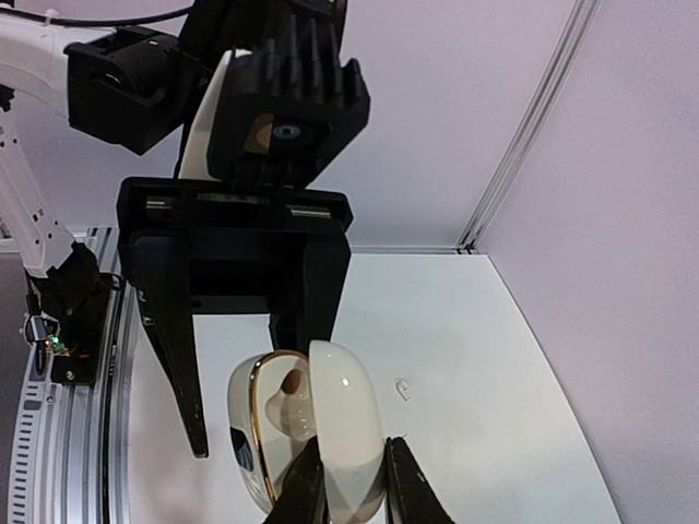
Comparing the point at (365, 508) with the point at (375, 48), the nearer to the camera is the point at (365, 508).
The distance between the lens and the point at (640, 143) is 435 mm.
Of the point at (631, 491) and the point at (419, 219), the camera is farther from the point at (419, 219).
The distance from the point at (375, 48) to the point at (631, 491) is 820 mm.
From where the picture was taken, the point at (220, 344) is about 506 mm away.
